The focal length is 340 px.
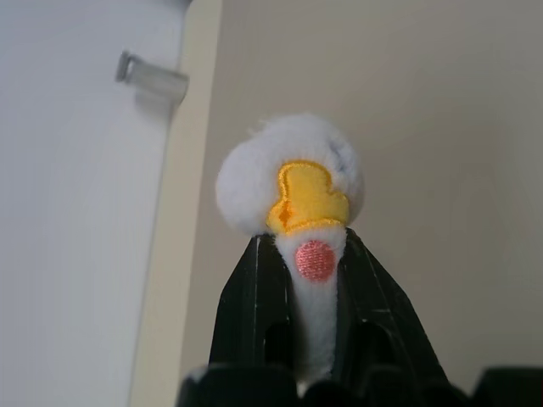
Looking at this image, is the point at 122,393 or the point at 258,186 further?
the point at 122,393

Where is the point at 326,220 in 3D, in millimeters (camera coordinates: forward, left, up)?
(75, -11, -4)

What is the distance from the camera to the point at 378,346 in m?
0.06

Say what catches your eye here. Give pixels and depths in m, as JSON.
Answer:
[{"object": "small white plush charm", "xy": [293, 165], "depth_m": 0.083}]

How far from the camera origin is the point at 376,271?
71mm

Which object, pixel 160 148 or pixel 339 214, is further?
pixel 160 148

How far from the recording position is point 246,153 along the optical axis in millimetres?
91

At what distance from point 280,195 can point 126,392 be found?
57.6 cm

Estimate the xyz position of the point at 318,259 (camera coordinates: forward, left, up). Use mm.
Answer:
(70, -9, -12)

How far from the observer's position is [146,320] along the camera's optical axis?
522 mm

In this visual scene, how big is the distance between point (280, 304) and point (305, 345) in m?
0.01

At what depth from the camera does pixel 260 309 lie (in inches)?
2.44

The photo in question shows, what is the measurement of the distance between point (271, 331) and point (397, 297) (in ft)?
0.09

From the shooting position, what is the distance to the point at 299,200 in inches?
3.05

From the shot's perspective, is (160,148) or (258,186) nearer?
(258,186)

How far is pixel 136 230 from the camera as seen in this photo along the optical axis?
0.57 m

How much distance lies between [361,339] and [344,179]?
0.129ft

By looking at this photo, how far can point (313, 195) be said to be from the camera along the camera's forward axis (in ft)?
0.26
